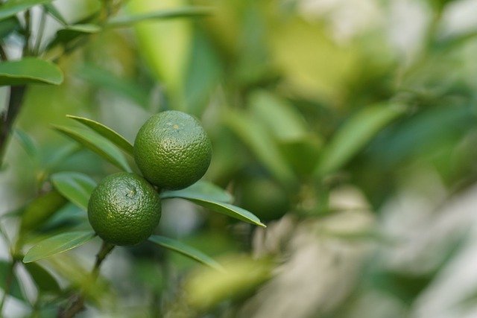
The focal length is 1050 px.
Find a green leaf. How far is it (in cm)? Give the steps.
Pixel: (159, 16)
Edges: (106, 23), (210, 9)
Apparent span = √((210 − 106)² + (23 − 9)²) = 105 px
Physical span ≈ 4.6 cm
Distance from the camera = focal length × physical span ÷ apparent span = 1050 × 4.6 ÷ 105 = 46.0 cm
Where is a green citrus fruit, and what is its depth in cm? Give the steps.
Pixel: (172, 150)
Edges: (159, 113), (186, 186)
Apparent span = √((186 − 159)² + (186 − 113)²) = 78 px
Physical span ≈ 3.0 cm
Distance from the camera = focal length × physical span ÷ apparent span = 1050 × 3.0 ÷ 78 = 40.4 cm
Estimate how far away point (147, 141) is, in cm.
40.7
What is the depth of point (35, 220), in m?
0.456
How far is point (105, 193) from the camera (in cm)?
40.9
